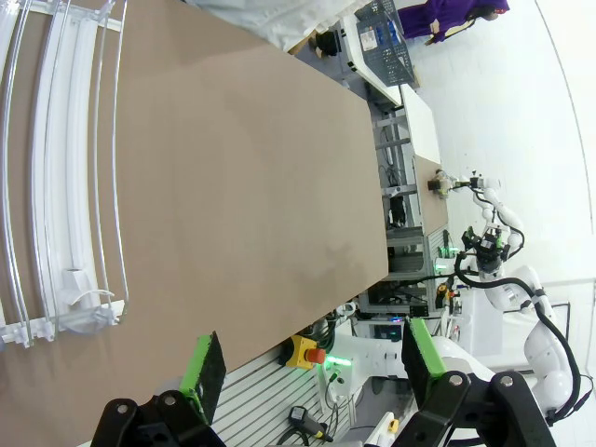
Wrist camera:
Input: which one closer to camera, the surface at (154, 155) or the surface at (33, 141)?
Output: surface at (33, 141)
Input: which one closer to camera, the surface at (382, 264) or the surface at (562, 47)?
Output: surface at (382, 264)
Input: which one closer to camera, the surface at (418, 163) or the surface at (499, 40)?
Output: surface at (418, 163)
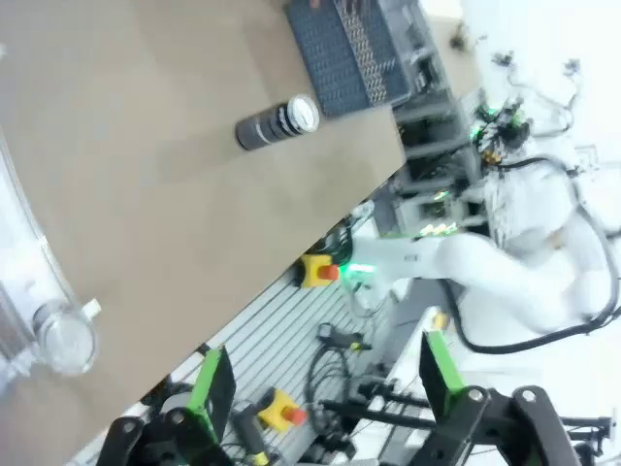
Input: which one closer to camera, the surface at (134, 241) or the surface at (325, 196)?
Output: surface at (134, 241)
Input: which one closer to camera, the surface at (356, 231) or the surface at (408, 130)?
Output: surface at (356, 231)
Input: which one closer to camera, the surface at (447, 40) or the surface at (184, 387)?
Output: surface at (184, 387)
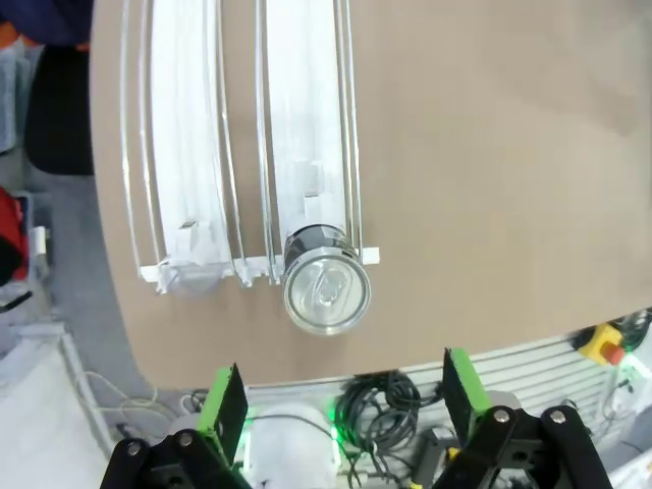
Input: which one closer to camera, the surface at (302, 201) or the surface at (365, 284)?
Output: surface at (365, 284)
Input: which one closer to camera, the surface at (153, 37) or the surface at (509, 303)?
Output: surface at (153, 37)
Input: which one closer to camera, the surface at (228, 187) or the surface at (80, 191)?
Output: surface at (228, 187)
